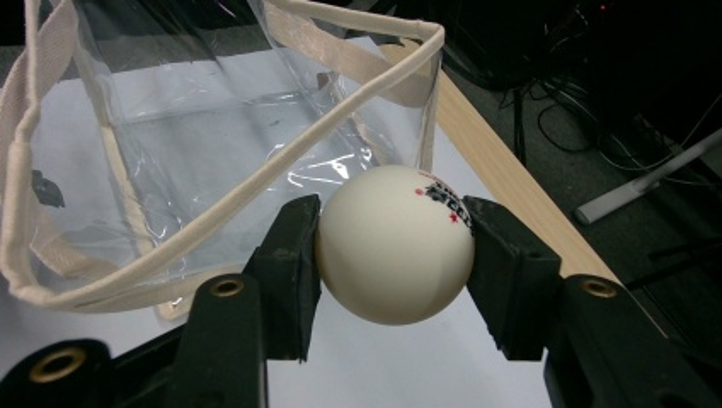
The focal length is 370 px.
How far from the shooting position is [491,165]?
1.554 feet

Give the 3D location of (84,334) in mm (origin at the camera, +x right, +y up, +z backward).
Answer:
(-197, -93, -262)

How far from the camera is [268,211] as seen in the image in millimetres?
344

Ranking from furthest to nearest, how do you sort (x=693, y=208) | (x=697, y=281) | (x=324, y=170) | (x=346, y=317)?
1. (x=693, y=208)
2. (x=697, y=281)
3. (x=324, y=170)
4. (x=346, y=317)

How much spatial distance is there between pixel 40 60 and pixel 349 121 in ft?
0.96

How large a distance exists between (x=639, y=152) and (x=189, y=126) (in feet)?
5.88

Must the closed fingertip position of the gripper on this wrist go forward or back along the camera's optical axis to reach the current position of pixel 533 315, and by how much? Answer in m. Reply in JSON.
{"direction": "back", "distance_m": 0.041}

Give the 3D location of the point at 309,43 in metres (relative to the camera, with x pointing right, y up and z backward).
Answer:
(-0.041, 0.128, -0.294)

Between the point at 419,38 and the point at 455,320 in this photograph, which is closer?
the point at 419,38

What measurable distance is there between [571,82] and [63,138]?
6.317 feet

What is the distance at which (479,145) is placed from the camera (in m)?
0.49

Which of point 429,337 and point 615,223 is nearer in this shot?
point 429,337

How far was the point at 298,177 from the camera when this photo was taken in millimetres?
372

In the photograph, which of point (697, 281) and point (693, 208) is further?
point (693, 208)

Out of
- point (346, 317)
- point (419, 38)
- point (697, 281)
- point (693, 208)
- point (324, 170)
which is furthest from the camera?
point (693, 208)

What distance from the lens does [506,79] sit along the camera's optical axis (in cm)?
152.9

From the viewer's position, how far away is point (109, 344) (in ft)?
0.86

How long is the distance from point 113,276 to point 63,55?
0.15 m

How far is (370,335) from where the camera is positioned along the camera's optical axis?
0.31 metres

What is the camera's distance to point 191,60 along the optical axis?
0.41m

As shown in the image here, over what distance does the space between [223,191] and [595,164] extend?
157.1 centimetres

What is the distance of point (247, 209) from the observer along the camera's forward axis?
1.120 ft

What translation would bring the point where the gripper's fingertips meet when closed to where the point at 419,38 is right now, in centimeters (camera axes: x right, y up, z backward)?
(2.6, 10.4, -10.5)

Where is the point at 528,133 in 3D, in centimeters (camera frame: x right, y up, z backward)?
(67.8, 28.3, -148.7)

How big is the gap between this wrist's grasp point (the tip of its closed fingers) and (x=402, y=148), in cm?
32.1

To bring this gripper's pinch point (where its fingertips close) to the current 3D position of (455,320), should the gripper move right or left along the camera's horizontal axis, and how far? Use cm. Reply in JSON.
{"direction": "right", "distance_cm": 7.7}

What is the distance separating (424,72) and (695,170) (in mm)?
1752
